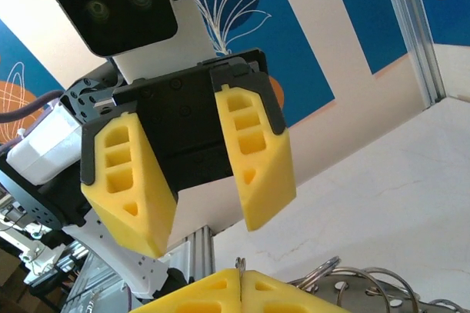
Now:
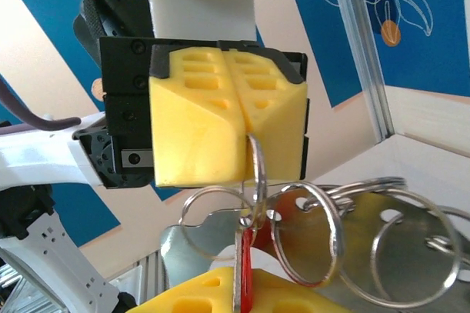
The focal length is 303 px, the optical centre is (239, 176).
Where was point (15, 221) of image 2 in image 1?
[74, 211]
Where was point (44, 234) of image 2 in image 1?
[98, 221]
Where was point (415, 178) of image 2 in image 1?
[467, 147]
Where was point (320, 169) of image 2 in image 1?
[362, 140]
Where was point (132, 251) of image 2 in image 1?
[181, 228]
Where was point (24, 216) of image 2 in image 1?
[80, 207]
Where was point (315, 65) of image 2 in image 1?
[352, 30]
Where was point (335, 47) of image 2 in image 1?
[374, 7]
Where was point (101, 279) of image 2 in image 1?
[151, 258]
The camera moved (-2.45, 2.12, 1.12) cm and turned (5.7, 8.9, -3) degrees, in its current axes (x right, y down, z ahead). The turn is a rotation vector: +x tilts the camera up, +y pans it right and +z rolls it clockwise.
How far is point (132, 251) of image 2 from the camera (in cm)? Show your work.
Match in image 1: (181, 228)
Lens distortion: small
Without the rotation = (181, 228) rotated by (-5.7, -8.9, 3) degrees = (125, 258)
Disparity in x = 125 - 132 = -7 px, too small to triangulate
Estimated depth ~ 83.2 cm
